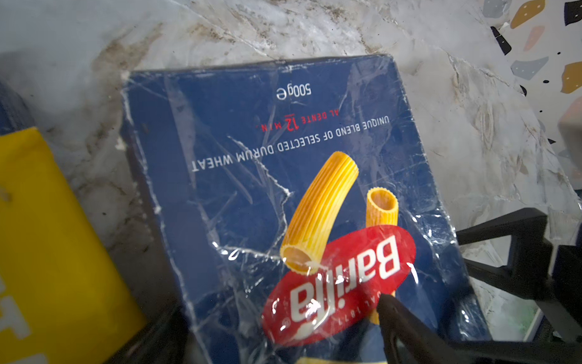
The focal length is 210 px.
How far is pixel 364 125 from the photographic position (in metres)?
0.116

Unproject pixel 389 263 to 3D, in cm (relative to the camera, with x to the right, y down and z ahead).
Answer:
(5.0, 3.9, 10.8)

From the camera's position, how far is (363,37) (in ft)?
0.764

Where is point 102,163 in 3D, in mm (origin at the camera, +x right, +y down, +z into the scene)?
(-112, -10, 122)

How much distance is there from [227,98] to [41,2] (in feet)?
0.483

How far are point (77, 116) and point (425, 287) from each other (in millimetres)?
216

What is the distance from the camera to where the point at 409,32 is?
266 mm

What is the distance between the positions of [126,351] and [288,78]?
0.372ft

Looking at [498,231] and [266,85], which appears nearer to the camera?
[266,85]

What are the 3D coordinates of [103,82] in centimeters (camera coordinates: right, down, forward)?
(-11.8, -5.8, 13.1)

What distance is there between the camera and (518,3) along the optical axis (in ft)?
1.219

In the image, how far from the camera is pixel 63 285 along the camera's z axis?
0.240 feet

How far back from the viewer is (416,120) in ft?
0.782

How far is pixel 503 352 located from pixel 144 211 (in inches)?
7.59

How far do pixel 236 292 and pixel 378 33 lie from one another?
27.8 cm

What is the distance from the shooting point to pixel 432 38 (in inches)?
11.13

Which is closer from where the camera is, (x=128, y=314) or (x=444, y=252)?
(x=128, y=314)

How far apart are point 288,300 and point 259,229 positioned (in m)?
0.030

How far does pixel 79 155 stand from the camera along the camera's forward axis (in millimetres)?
119

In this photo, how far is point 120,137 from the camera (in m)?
0.128

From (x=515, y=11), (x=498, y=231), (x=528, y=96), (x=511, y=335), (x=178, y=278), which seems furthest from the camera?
(x=528, y=96)

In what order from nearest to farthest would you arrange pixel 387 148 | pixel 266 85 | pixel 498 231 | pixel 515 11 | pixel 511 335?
pixel 266 85 → pixel 387 148 → pixel 498 231 → pixel 511 335 → pixel 515 11

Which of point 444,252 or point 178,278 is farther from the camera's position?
point 444,252
